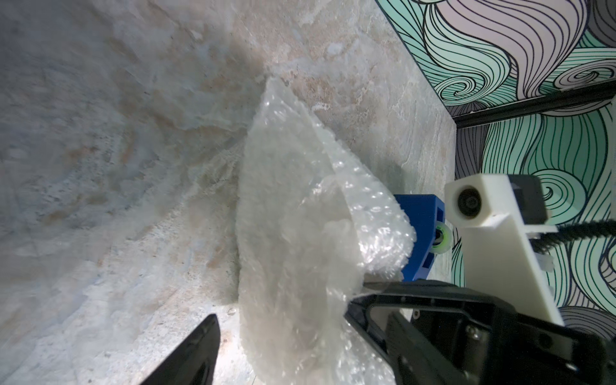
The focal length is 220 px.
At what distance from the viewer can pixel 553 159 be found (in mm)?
560

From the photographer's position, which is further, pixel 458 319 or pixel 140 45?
pixel 140 45

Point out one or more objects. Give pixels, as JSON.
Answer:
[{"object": "bubble wrap", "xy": [293, 233]}]

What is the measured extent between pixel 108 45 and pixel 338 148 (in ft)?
0.502

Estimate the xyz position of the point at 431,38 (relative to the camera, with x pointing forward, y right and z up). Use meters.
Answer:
(0.442, 0.262, 0.303)

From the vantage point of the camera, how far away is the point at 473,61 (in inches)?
19.33

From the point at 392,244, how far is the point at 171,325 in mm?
152

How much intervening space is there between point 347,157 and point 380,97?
0.298 metres

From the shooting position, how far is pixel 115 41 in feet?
0.439

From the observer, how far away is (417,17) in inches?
15.82

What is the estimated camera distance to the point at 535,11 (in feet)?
1.236

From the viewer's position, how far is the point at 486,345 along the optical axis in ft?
0.362

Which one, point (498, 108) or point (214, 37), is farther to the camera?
point (498, 108)

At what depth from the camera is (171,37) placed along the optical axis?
15.4 centimetres

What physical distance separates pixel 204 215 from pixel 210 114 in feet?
0.244

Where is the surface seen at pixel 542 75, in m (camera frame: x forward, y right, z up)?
(0.506, 0.560, 0.267)

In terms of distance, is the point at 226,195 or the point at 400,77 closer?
the point at 226,195

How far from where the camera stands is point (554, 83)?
52.8 cm
